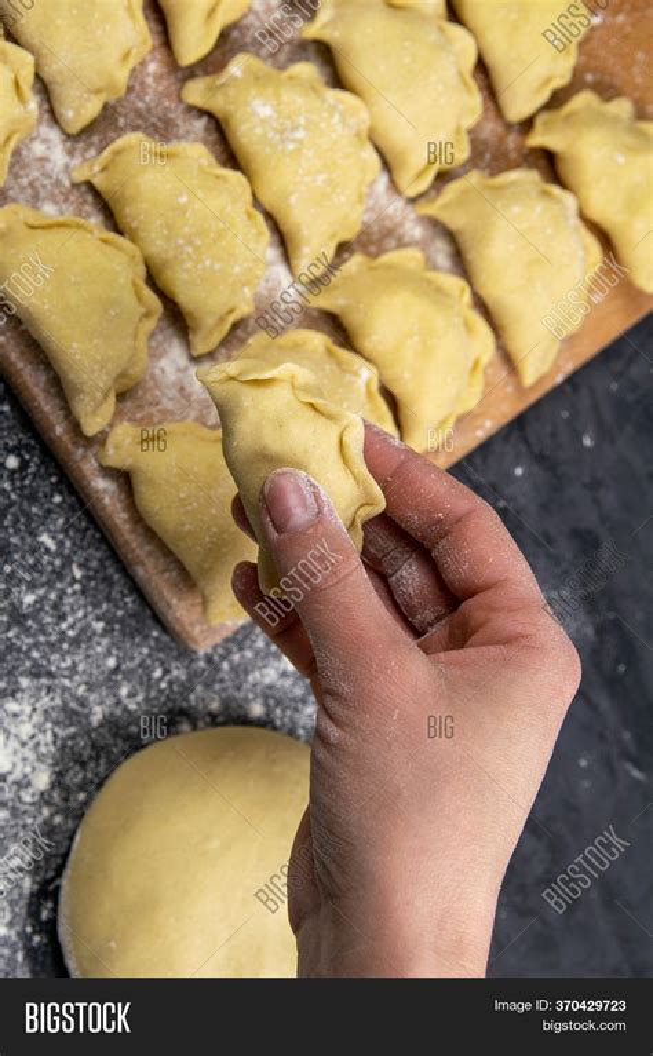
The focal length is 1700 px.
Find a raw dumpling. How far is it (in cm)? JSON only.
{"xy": [291, 439], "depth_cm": 50.4}
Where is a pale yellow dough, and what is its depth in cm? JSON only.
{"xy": [189, 861], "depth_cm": 57.4}
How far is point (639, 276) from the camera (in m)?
0.65
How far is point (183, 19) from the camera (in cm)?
58.0
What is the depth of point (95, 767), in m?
0.60
